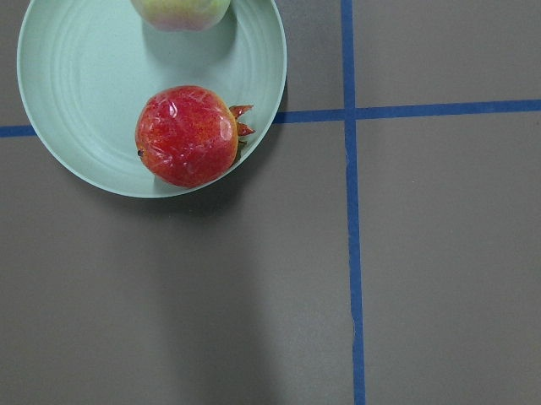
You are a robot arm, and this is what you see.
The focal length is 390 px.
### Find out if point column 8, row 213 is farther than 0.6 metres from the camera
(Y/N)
N

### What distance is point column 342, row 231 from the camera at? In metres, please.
Roughly 0.353 metres.

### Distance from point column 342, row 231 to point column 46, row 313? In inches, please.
Estimated: 11.3 inches.

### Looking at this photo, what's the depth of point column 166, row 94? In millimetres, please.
Roughly 284 millimetres.

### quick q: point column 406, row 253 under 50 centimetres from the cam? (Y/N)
Y

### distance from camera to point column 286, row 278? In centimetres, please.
Looks like 35.6 centimetres.

